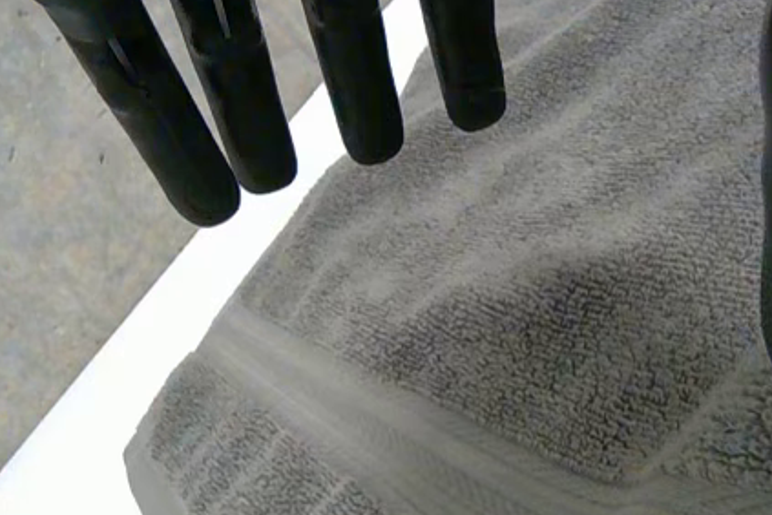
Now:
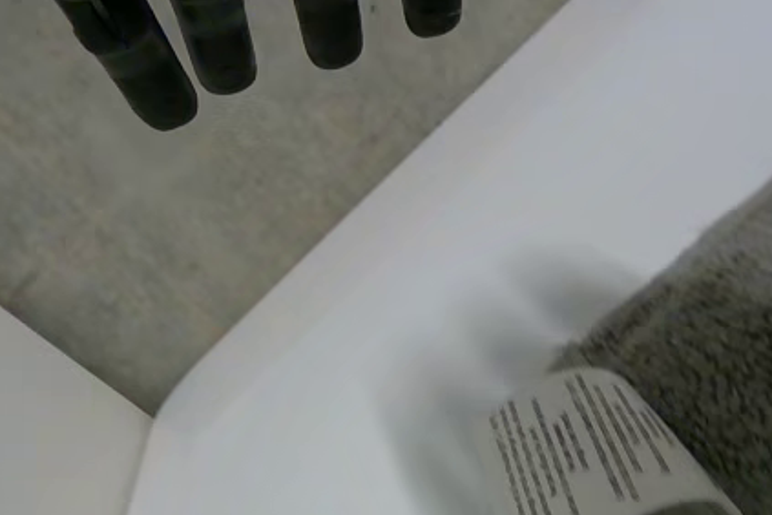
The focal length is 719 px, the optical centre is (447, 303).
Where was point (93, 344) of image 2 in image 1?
out of view
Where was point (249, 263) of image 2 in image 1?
[11, 403]
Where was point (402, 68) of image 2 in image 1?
[138, 206]
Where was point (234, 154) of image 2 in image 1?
out of view
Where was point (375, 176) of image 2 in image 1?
[127, 303]
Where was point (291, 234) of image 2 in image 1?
[51, 369]
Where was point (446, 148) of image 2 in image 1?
[186, 273]
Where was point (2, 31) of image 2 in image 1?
out of view
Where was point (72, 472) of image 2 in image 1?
out of view
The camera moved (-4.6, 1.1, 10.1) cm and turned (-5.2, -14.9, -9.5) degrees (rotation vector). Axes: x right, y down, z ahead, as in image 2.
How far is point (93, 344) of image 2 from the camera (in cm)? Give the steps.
In image 1: out of view, so can't triangulate
Estimated depth ≈ 56.7 cm
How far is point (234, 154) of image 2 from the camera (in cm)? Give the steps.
In image 1: out of view, so can't triangulate
Estimated depth ≈ 54.9 cm
